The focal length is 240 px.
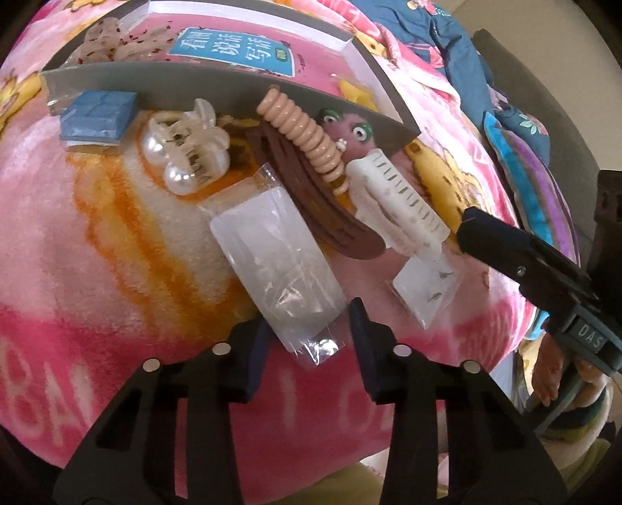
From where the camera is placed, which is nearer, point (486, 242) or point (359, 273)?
point (486, 242)

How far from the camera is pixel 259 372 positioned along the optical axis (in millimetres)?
75

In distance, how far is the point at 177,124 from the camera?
0.09m

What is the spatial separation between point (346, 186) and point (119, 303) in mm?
139

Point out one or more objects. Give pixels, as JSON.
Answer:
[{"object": "clear sachet", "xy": [280, 249]}]

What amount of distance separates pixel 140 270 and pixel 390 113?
24.6cm

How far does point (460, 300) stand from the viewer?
17.8cm

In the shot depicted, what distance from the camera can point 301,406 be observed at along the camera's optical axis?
99 mm

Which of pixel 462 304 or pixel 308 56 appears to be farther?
pixel 308 56

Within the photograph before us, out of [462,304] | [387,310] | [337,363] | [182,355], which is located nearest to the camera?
[182,355]

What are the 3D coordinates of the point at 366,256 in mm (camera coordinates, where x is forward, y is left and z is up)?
(116, -28, -4)

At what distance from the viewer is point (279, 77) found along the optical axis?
0.575 feet

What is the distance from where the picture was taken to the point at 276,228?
9.3cm

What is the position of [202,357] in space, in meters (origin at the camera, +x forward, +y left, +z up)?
(0.070, 0.037, -0.037)

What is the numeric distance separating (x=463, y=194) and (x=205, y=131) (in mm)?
296

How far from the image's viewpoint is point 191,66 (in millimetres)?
90

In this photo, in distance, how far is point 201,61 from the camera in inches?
5.46

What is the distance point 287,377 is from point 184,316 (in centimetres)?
5.4
